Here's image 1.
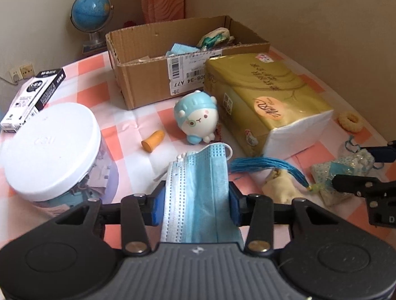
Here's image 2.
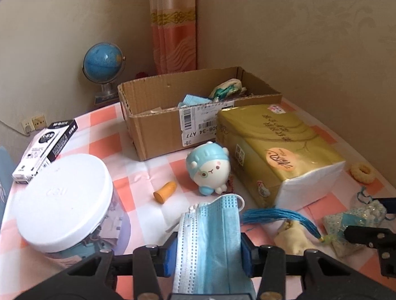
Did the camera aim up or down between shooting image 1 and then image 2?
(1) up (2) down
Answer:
(1) up
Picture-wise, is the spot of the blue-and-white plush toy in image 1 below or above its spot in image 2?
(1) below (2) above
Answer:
(2) above
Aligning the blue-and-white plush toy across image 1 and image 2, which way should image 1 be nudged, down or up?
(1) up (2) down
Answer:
(2) down
